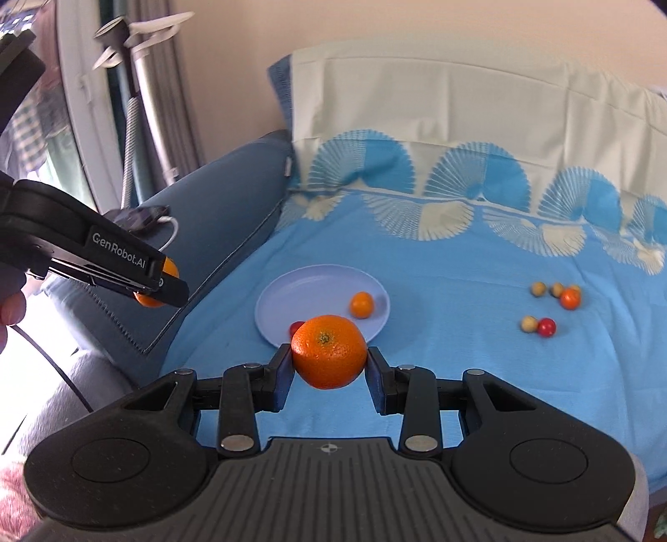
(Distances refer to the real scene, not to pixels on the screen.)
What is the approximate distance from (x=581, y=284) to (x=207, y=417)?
2.083 feet

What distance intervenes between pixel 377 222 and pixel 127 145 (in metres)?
0.700

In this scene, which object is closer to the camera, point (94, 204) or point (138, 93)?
point (138, 93)

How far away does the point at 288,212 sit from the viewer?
2.424 ft

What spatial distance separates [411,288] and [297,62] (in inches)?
24.86

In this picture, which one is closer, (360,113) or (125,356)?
(125,356)

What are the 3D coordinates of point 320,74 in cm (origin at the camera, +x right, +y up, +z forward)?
(-2.4, 50.3, 64.5)

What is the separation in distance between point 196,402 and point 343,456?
53mm

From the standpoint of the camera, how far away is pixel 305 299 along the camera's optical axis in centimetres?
47.8

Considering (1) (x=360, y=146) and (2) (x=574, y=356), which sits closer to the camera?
(2) (x=574, y=356)

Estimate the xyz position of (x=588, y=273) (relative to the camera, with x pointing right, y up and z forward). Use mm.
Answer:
(508, 13, 458)

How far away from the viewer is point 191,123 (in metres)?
0.968

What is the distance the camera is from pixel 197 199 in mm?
502

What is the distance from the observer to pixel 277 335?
16.65 inches

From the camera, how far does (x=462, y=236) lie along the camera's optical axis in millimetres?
595

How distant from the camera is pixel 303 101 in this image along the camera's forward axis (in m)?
0.690

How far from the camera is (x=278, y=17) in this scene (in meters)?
0.686

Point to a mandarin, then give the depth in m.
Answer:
(328,351), 0.123 m
